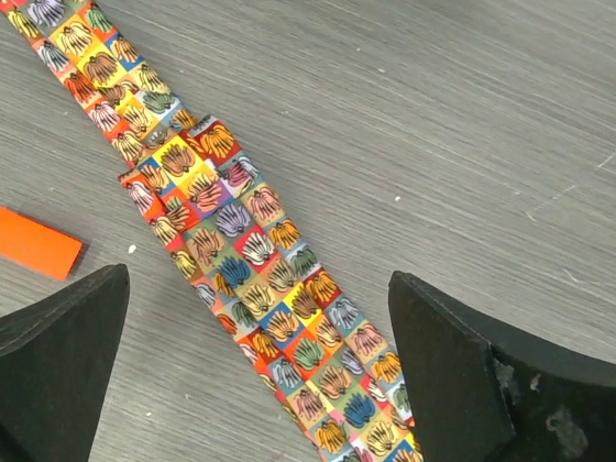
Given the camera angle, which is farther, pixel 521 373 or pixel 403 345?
pixel 403 345

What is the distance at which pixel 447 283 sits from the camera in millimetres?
321

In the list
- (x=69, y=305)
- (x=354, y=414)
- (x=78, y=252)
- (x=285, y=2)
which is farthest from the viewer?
(x=285, y=2)

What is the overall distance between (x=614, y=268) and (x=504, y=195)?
3.66 inches

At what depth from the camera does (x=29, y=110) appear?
0.923ft

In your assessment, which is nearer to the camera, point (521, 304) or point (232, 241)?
point (232, 241)

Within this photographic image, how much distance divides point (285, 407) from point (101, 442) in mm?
107

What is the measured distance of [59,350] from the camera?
0.10 m

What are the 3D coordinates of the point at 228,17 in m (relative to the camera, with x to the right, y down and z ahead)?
(-0.055, -0.146, 0.319)

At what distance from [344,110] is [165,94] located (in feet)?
0.39

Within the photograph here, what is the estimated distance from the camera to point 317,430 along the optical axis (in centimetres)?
27.8

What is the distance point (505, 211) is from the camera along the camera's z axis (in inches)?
13.31

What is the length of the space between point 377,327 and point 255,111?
160 mm

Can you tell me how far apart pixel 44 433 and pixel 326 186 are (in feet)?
0.80

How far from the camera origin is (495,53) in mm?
357

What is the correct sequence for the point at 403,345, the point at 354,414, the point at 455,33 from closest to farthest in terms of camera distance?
the point at 403,345
the point at 354,414
the point at 455,33

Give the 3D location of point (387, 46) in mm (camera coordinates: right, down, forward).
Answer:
(55, -130, 340)

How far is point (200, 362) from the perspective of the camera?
28.0cm

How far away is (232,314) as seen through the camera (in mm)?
277

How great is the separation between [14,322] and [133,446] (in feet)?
0.68

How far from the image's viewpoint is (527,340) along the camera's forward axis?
0.311ft

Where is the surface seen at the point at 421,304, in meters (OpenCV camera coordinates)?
(0.028, 0.018, 0.122)

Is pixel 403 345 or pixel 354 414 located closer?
pixel 403 345
